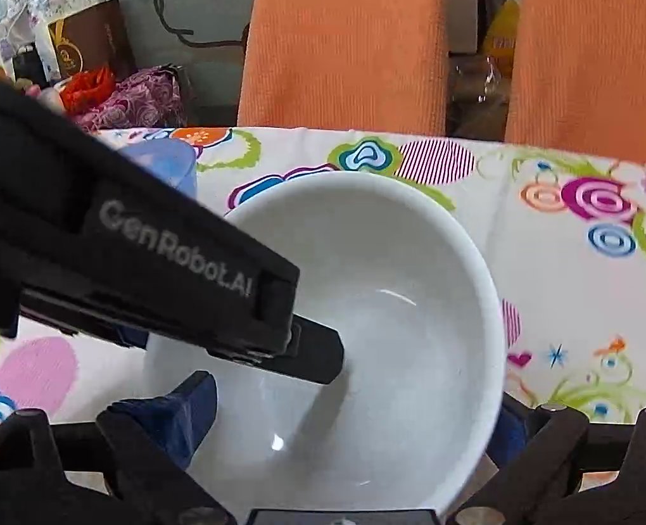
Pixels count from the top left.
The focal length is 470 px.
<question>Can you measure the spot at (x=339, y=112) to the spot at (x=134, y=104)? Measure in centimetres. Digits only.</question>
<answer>81.7</answer>
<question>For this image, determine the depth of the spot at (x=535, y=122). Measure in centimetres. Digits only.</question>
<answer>63.4</answer>
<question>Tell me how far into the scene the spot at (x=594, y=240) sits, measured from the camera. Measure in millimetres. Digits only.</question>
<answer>226</answer>
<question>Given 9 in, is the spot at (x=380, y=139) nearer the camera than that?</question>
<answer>no</answer>
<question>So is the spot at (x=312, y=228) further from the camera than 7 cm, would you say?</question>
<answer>yes</answer>
